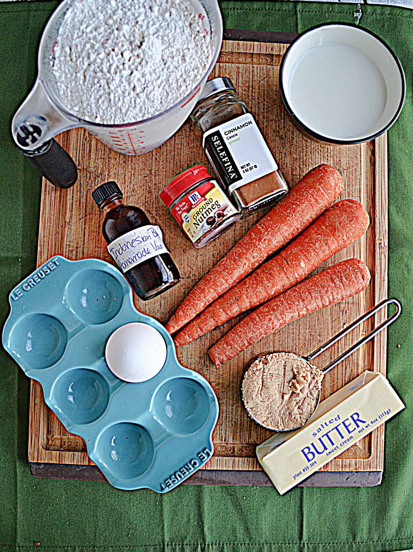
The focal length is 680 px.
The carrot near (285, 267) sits 21.4 inches from the camera.
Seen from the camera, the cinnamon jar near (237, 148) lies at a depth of 20.4 inches.
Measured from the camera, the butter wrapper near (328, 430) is 20.6 inches away.
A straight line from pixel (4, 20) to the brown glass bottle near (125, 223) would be 8.4 inches long.
